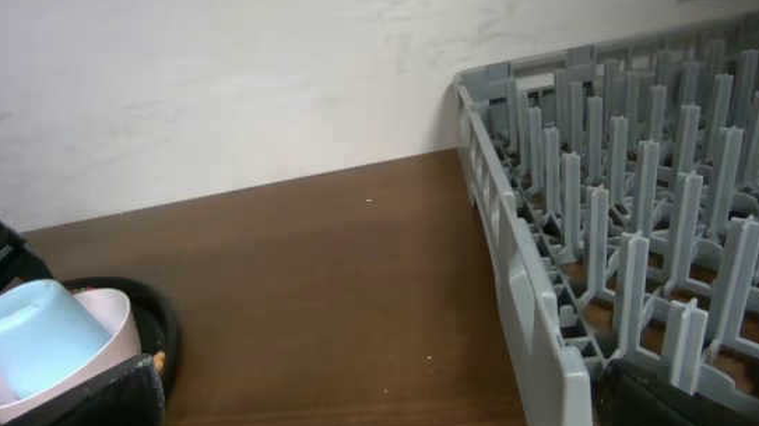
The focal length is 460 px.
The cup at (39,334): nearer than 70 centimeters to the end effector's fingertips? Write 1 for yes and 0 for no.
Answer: 1
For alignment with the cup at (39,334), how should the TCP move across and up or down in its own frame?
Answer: left: 23.3 centimeters / down: 13.5 centimeters
